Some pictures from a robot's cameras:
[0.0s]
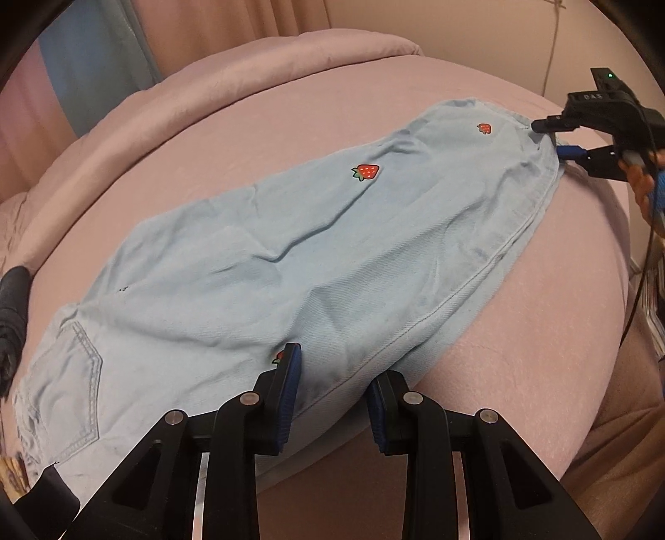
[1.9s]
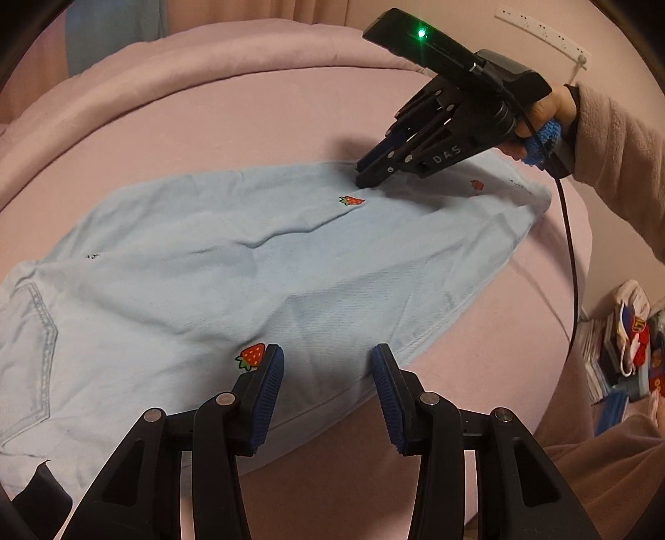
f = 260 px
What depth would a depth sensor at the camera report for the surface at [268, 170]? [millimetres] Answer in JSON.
{"answer_mm": 204}
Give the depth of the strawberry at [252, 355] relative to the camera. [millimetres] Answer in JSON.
{"answer_mm": 126}
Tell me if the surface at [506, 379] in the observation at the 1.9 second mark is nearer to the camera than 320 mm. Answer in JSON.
{"answer": true}
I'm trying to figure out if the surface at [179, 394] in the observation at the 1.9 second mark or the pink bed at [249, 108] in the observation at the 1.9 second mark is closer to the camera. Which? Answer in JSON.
{"answer": "surface at [179, 394] in the observation at the 1.9 second mark"}
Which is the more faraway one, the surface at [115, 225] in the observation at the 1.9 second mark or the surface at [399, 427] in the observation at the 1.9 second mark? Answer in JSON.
{"answer": "surface at [115, 225] in the observation at the 1.9 second mark"}
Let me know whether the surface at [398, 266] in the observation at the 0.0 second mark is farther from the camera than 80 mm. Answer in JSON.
{"answer": true}
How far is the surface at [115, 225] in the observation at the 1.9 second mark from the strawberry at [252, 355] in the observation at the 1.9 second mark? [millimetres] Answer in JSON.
{"answer_mm": 151}
